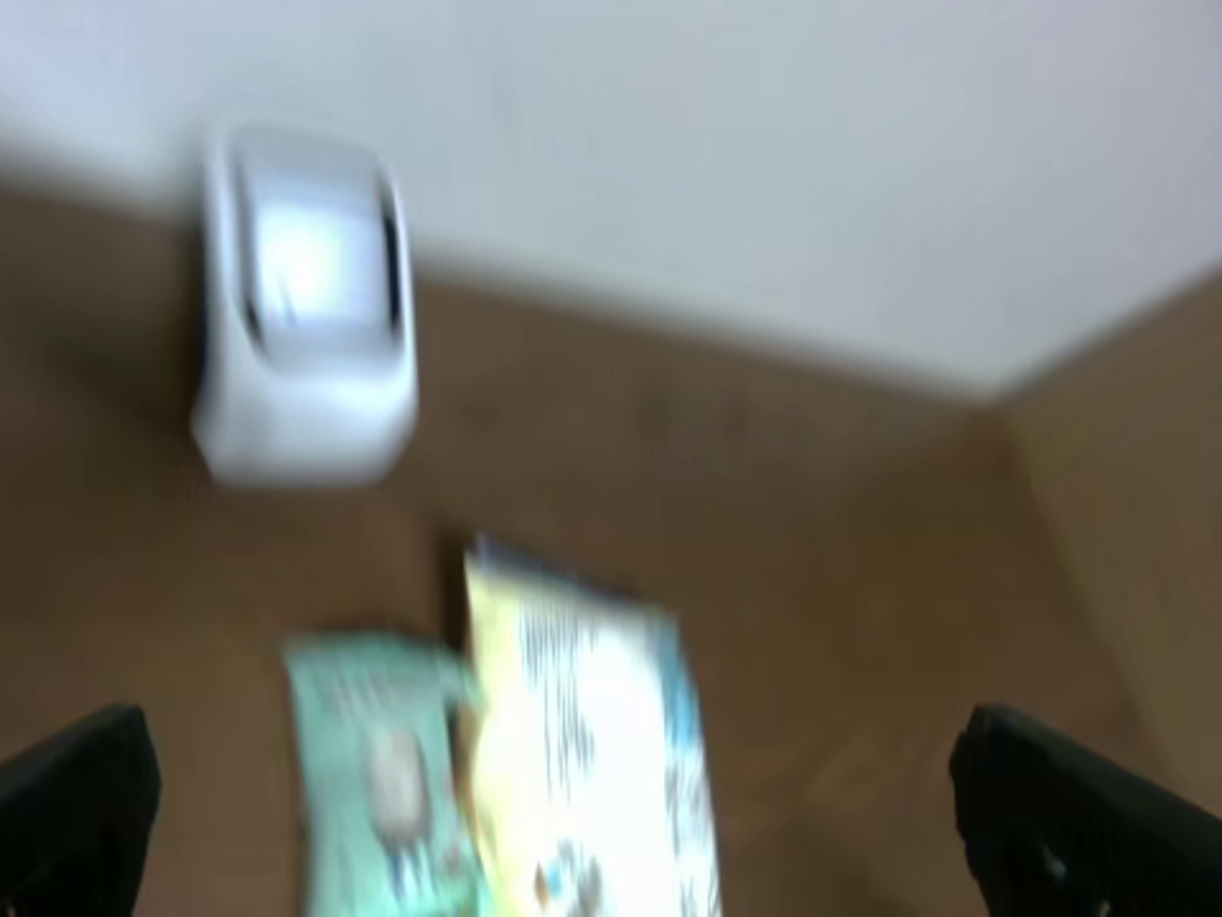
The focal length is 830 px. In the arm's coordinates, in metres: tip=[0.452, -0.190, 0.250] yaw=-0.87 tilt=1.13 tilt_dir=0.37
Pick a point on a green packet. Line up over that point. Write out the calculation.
Green packet: pixel (380, 686)
Where the gripper would land: (103, 901)
Gap right in the image ≈ 0.074 m
Gap up in the image ≈ 0.077 m
Image right, in the arm's axes = (cos(yaw), sin(yaw)) = (cos(-0.87), sin(-0.87)) = (0.645, -0.764)
Image up, in the arm's axes = (-sin(yaw), cos(yaw)) = (0.764, 0.645)
Move = gap right * image right + gap up * image up = 0.074 * (0.645, -0.764) + 0.077 * (0.764, 0.645) = (0.107, -0.007) m
Goal = tip + move = (0.452, -0.190) + (0.107, -0.007) = (0.559, -0.197) m
Length of the move = sqrt(0.107^2 + (-0.007)^2) = 0.107 m
Lined up before the move (within 0.02 m)? 0.107 >= 0.02, so no
